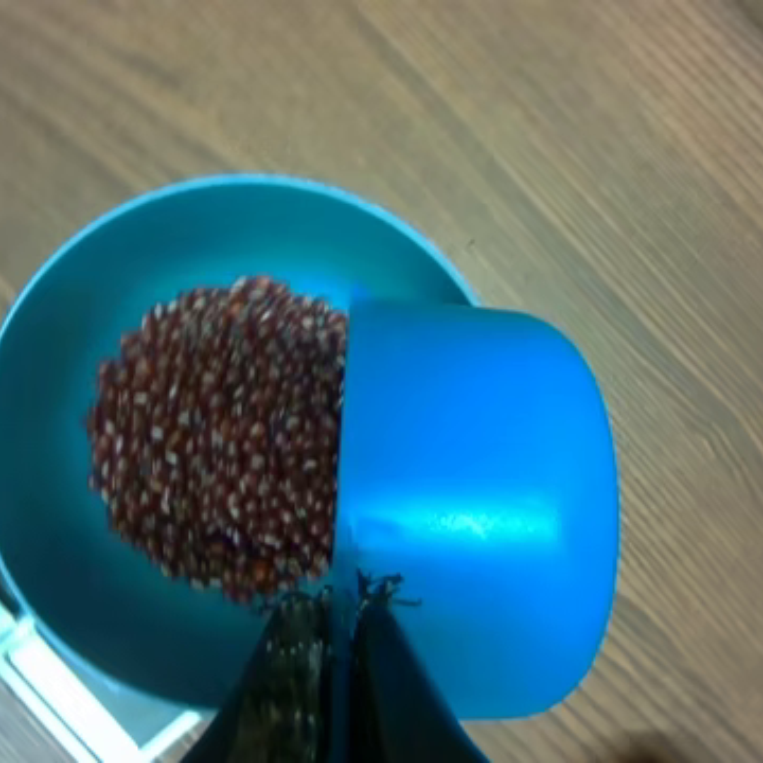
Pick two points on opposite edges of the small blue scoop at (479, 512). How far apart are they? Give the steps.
True size ≈ 4.4 cm
Opposite edges: (339, 505), (618, 520)
Apparent size = sqrt((618 - 339)^2 + (520 - 505)^2) = 279 px
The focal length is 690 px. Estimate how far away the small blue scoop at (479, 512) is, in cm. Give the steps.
Depth = focal length * true size / apparent size = 690 * 4.4 / 279 = 10.9 cm
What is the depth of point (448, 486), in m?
0.10
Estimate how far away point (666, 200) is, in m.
0.34
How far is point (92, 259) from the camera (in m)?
0.22
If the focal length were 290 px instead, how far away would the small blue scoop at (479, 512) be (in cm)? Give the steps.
Depth = focal length * true size / apparent size = 290 * 4.4 / 279 = 4.6 cm
